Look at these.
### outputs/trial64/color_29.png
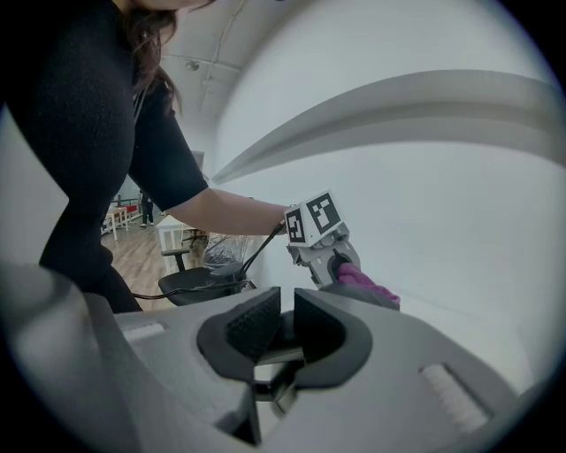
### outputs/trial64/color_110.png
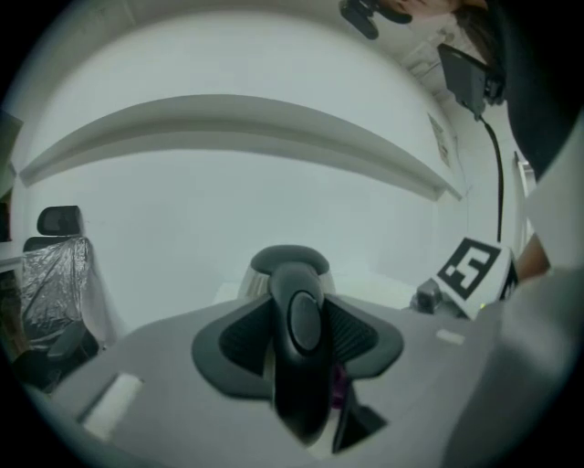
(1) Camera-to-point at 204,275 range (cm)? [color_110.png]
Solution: 49.2
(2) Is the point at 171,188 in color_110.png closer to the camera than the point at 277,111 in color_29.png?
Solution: yes
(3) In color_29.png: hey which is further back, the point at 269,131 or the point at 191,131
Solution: point at 191,131
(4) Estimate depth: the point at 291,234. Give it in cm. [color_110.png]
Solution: 56.4
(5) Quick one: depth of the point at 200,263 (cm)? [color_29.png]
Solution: 189.2
